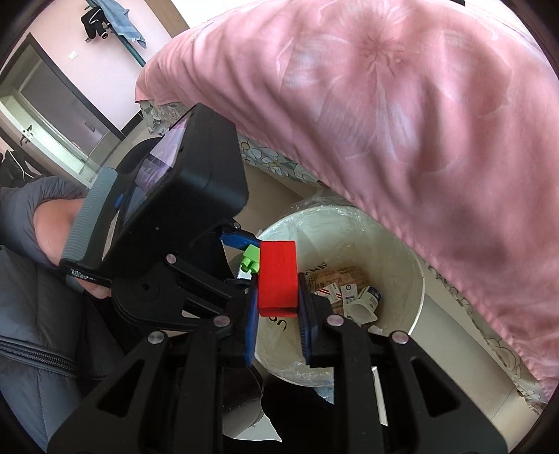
Operator: width of the red block?
Robot: About 1.9 cm
Operator: How far away from the viewer does the red block sit?
Robot: About 10.2 cm
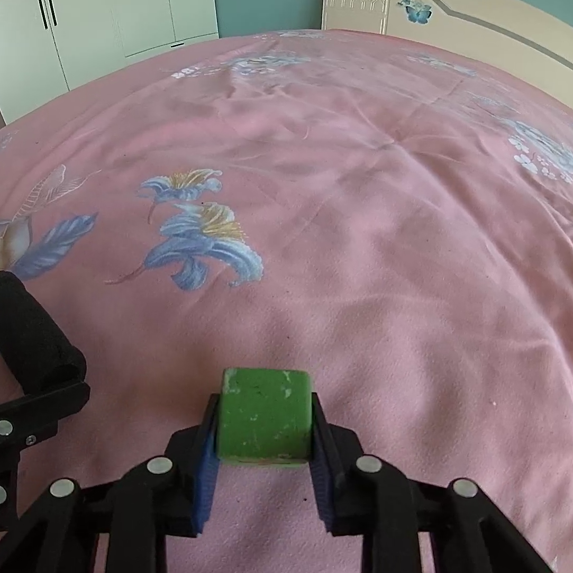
Operator: width of the green toy brick?
Robot: About 2.9 cm
Operator: How far away from the viewer does the green toy brick sit?
Robot: About 9.9 cm
